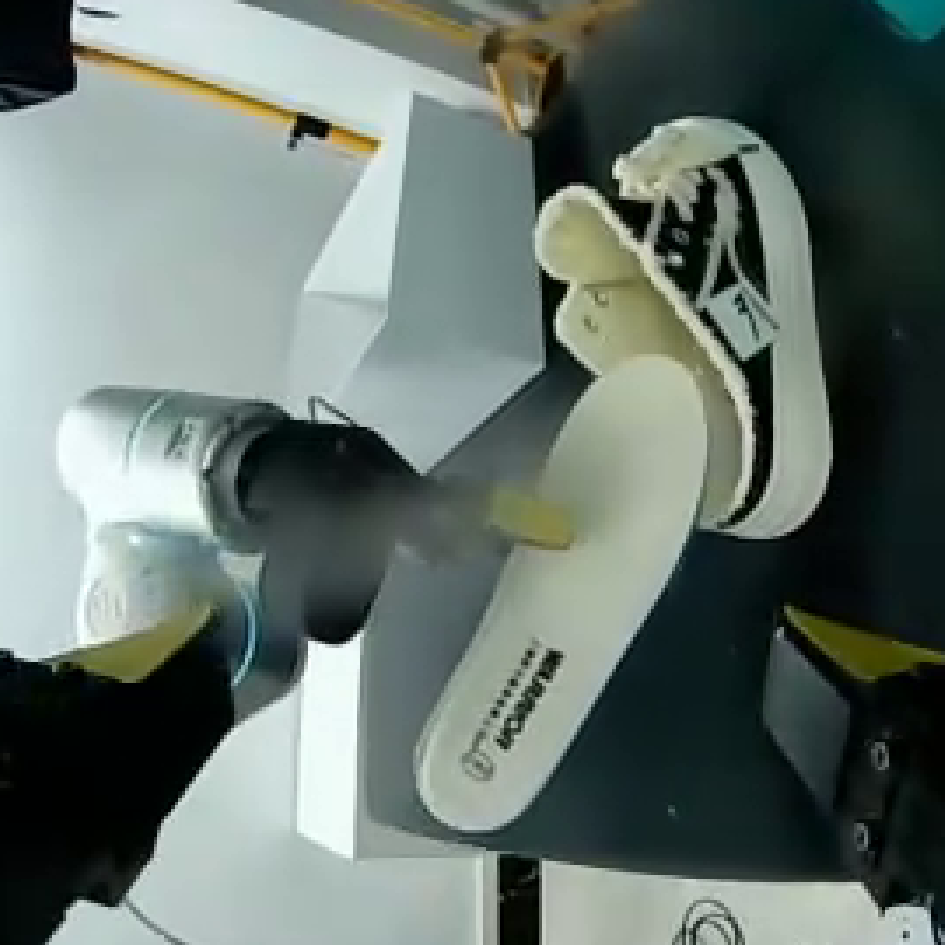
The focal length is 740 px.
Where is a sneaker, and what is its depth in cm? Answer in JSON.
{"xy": [691, 267], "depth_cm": 33.7}
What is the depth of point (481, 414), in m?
0.68
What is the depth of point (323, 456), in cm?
37.7
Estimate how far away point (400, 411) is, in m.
0.67
